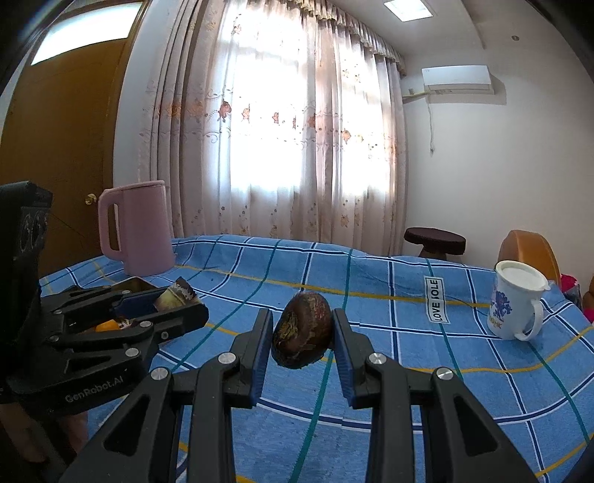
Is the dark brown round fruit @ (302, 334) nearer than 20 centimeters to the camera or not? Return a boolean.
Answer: true
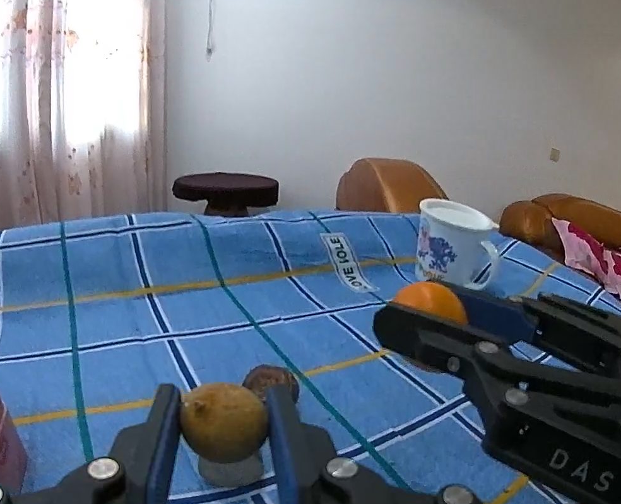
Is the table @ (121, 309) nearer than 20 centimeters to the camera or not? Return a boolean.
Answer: false
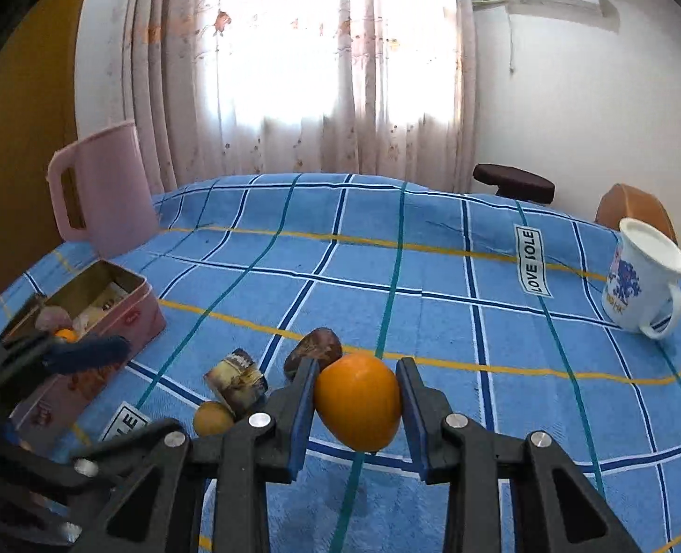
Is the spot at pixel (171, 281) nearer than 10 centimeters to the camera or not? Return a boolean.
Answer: false
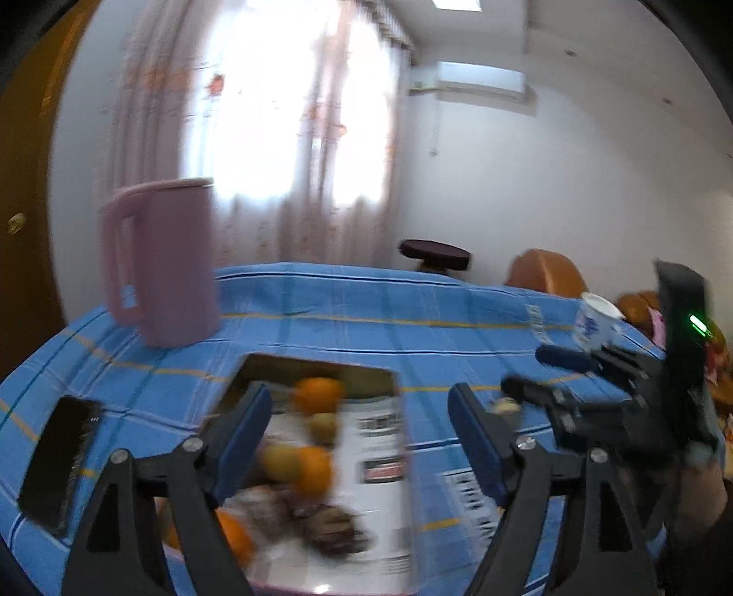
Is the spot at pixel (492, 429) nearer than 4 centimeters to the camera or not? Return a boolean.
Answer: false
